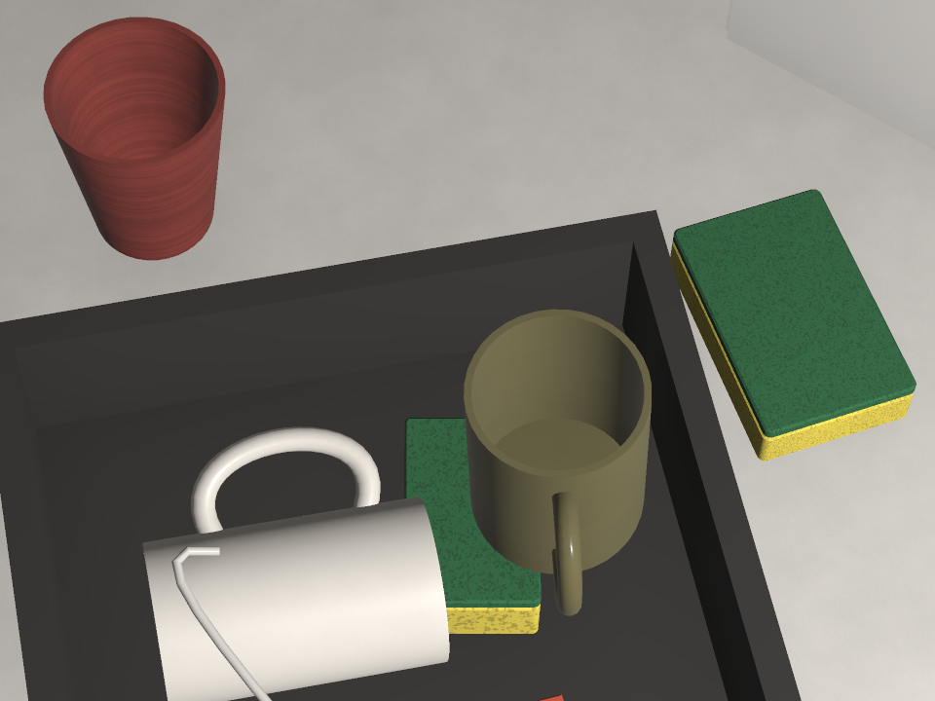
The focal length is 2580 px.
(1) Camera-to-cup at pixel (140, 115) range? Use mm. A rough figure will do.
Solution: about 1206 mm
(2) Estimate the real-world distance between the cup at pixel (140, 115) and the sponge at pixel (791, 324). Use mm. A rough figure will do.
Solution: about 318 mm
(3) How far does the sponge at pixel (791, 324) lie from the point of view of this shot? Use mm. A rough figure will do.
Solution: about 1163 mm
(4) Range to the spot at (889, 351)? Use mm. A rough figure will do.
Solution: about 1157 mm
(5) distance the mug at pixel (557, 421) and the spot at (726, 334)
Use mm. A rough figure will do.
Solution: about 96 mm
